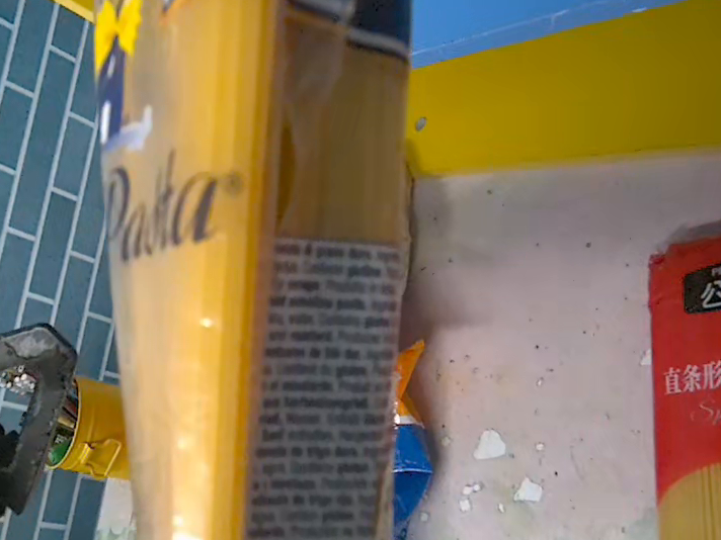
nearer the camera? pixel column 234, row 73 or pixel column 4, row 215
(A) pixel column 4, row 215
(B) pixel column 234, row 73
=> (B)
What distance separates pixel column 495, row 332 from the camera?
(A) 47.2 centimetres
(B) 28.6 centimetres
=> (A)
How far does the camera sit from pixel column 276, row 364?
(A) 45.0 centimetres
(B) 24.8 centimetres
(C) 7.5 centimetres
(D) 13.6 centimetres
=> (C)
the depth at pixel column 391, row 305?
(A) 14.5 centimetres
(B) 8.4 centimetres
(C) 4.8 centimetres
=> (B)
Am I right that pixel column 377, row 514 is closer to the camera than pixel column 7, row 350, or not?
(A) No
(B) Yes
=> (B)
